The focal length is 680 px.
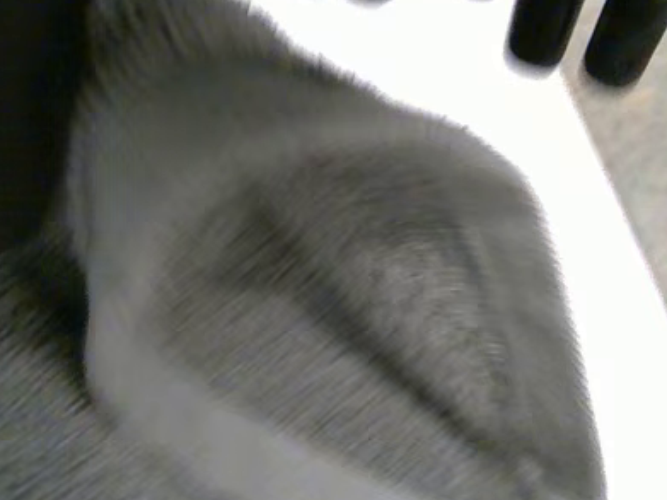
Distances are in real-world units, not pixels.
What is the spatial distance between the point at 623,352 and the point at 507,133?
17.9 centimetres

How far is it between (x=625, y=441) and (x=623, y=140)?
0.342m

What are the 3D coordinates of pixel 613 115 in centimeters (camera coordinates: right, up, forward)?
(28.4, 13.6, 66.0)

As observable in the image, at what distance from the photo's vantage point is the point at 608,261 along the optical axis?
1.770 feet

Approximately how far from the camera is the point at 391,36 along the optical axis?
1.426ft

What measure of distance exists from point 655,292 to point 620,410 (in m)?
0.211

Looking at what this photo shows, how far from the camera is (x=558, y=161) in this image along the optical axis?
561 millimetres

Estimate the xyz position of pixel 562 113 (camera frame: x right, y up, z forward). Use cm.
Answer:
(22.3, 13.3, 63.8)

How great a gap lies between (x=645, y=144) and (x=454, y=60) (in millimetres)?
259

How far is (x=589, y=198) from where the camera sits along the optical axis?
581mm

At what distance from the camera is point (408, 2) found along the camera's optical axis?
0.475 m

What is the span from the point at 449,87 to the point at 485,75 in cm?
7.5

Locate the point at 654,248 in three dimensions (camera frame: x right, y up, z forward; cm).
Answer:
(29.9, 0.1, 61.5)

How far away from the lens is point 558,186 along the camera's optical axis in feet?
1.752

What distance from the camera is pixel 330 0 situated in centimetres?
39.9

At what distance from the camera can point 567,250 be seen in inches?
19.04

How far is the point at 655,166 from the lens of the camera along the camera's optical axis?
625mm
